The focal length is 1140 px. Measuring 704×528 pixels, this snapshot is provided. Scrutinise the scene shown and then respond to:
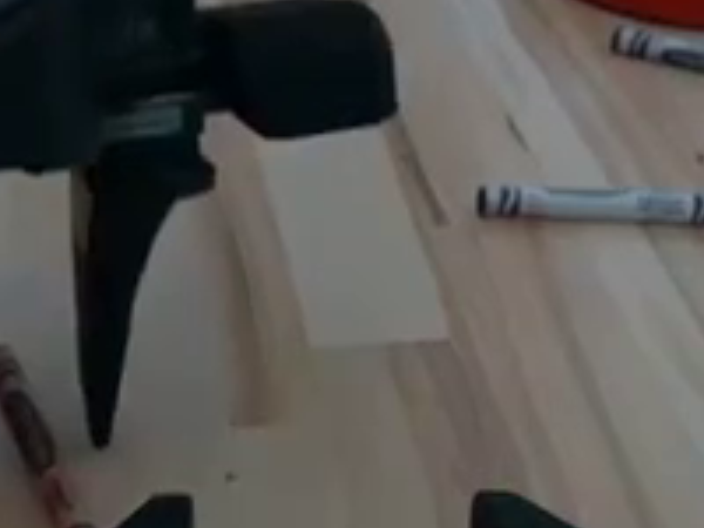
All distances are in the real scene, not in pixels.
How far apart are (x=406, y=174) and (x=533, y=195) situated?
0.043 m

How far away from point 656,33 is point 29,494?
30.7cm

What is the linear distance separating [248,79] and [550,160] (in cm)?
17.9

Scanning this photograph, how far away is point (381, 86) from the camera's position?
10.08 inches

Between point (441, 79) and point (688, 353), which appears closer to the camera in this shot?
point (688, 353)

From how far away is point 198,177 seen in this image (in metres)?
0.257

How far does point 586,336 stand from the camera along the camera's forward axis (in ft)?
1.087

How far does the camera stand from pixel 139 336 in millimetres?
318

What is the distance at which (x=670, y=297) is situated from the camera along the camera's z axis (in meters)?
0.348

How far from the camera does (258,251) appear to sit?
13.85 inches

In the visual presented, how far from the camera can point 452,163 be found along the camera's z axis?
1.299ft

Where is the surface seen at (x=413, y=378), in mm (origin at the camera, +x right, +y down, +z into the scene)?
(16, 31, 313)

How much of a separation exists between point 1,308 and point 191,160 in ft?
0.331

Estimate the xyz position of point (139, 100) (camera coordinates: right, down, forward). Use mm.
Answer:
(-47, -36, 250)

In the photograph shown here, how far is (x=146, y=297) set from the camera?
0.332 metres

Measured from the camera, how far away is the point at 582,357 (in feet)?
1.065

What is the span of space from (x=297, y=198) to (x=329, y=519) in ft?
0.429

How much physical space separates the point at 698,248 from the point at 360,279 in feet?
0.351

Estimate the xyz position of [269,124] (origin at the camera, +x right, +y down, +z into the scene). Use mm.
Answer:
(-19, -30, 252)
